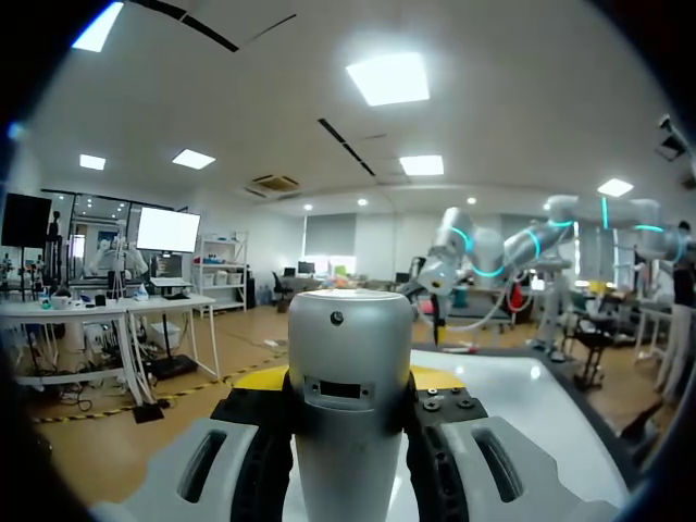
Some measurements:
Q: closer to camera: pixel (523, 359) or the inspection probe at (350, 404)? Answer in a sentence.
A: The inspection probe at (350, 404) is closest.
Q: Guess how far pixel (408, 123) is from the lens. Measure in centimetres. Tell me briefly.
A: 212 cm or so.
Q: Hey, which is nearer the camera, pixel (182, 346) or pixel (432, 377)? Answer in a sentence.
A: Pixel (432, 377) is the nearer one.
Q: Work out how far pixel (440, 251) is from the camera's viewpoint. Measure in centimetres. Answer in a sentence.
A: I'd say 55 cm.
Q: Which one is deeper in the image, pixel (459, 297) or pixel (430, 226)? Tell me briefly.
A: pixel (430, 226)
